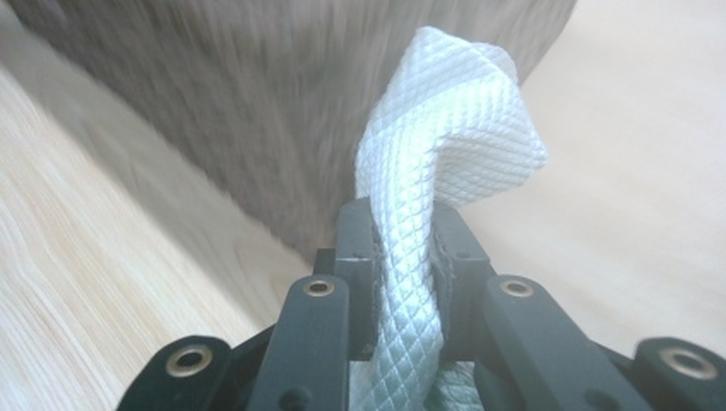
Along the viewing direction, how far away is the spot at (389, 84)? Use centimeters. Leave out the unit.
9.1

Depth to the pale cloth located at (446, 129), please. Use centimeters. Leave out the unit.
8.7

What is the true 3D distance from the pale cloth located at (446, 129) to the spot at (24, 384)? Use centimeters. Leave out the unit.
19.7

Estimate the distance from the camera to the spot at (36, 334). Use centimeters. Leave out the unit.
16.6

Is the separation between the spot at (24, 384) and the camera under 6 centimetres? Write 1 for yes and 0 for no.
0

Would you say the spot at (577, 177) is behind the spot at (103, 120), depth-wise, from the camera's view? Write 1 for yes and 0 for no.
0

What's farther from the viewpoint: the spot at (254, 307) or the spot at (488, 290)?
spot at (254, 307)

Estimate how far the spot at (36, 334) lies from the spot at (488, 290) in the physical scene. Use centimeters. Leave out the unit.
20.0

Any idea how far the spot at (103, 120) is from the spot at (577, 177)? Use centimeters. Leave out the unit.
29.2

